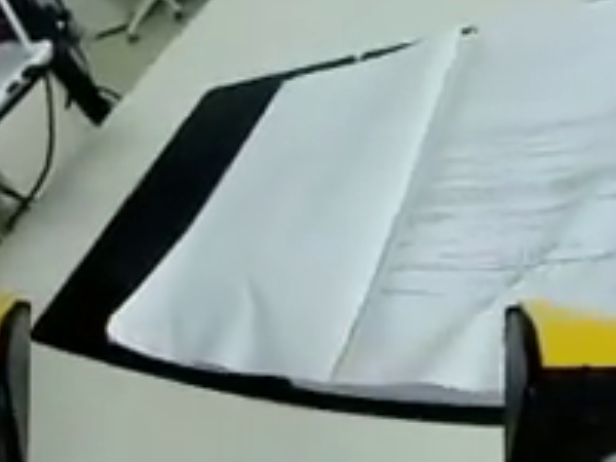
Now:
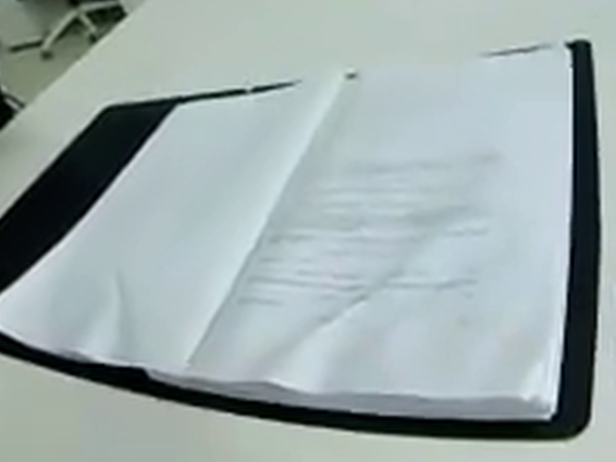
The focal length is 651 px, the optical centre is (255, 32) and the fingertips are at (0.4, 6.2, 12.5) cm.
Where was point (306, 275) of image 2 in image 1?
[452, 258]
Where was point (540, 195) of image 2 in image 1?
out of view
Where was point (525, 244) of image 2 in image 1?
out of view
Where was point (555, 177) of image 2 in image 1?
out of view
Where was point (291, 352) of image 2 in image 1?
[447, 346]
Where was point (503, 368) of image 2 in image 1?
out of view
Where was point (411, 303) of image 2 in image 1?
[570, 279]
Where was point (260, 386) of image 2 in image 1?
[416, 387]
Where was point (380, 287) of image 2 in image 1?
[535, 265]
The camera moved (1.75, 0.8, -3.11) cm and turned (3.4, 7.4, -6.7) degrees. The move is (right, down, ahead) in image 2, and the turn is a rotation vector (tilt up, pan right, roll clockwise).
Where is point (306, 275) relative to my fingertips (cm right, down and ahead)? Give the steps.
In image 1: (452, 258)
Lens distortion: too large to triangulate
Depth by eye ≈ 34.0 cm
Right of the camera ≈ 2.8 cm
Down from the camera ≈ 13.4 cm
Offset = (right, down, depth) − fingertips = (2.8, 13.4, 34.0) − (0.4, 6.2, 12.5) = (2.4, 7.2, 21.5) cm
Is that point where the fingertips would close? no
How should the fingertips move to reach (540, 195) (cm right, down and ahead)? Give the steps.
In image 1: out of view, so can't triangulate
Depth by eye ≈ 32.2 cm
Right of the camera ≈ 15.5 cm
Down from the camera ≈ 8.8 cm
Offset = (right, down, depth) − fingertips = (15.5, 8.8, 32.2) − (0.4, 6.2, 12.5) = (15.1, 2.6, 19.7) cm
Is that point where the fingertips would close? no
